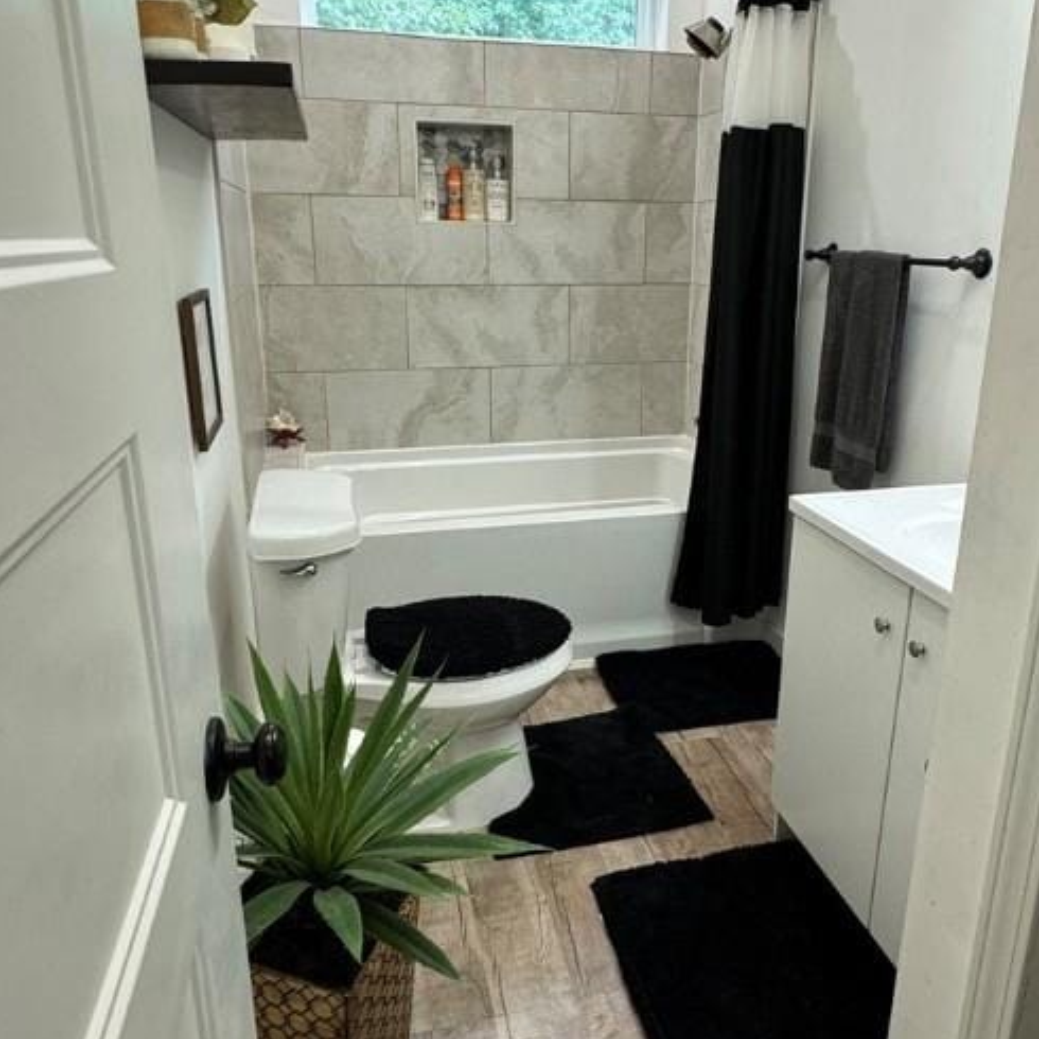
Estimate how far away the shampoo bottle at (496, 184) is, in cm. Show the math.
Opposite edges: (497, 153), (498, 223)
True size ≈ 26.5 cm
Size in the image = √((498 - 497)² + (223 - 153)²) = 70 px
Focal length ≈ 830 px
Distance = focal length × true size / size in the image = 830 × 26.5 / 70 = 314.2 cm
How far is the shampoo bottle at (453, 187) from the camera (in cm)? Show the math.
Opposite edges: (453, 160), (455, 222)
True size ≈ 23.1 cm
Size in the image = √((455 - 453)² + (222 - 160)²) = 62 px
Distance = focal length × true size / size in the image = 830 × 23.1 / 62 = 309.2 cm
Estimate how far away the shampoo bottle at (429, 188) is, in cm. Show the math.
Opposite edges: (430, 155), (429, 222)
True size ≈ 24.8 cm
Size in the image = √((430 - 429)² + (222 - 155)²) = 67 px
Distance = focal length × true size / size in the image = 830 × 24.8 / 67 = 307.2 cm
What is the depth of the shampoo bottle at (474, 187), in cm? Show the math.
Opposite edges: (474, 142), (474, 223)
True size ≈ 30.3 cm
Size in the image = 223 - 142 = 81 px
Distance = focal length × true size / size in the image = 830 × 30.3 / 81 = 310.5 cm
